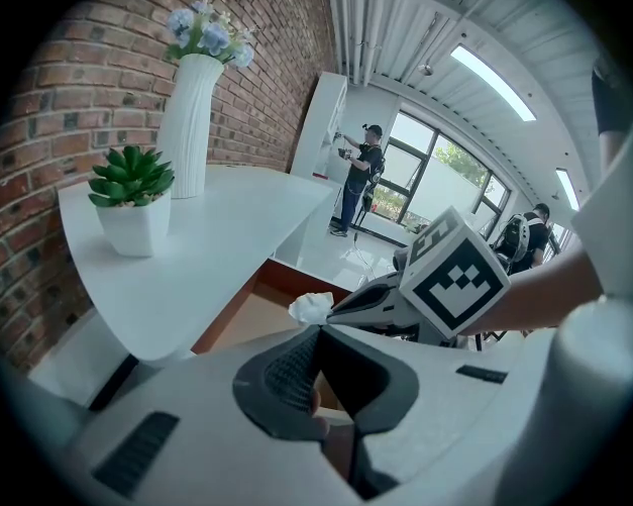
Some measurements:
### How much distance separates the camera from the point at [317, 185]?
About 99.9cm

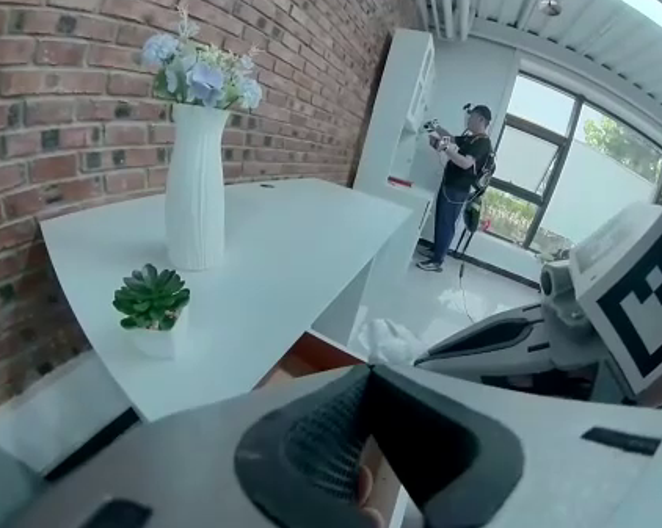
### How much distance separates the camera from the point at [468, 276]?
About 247.3cm

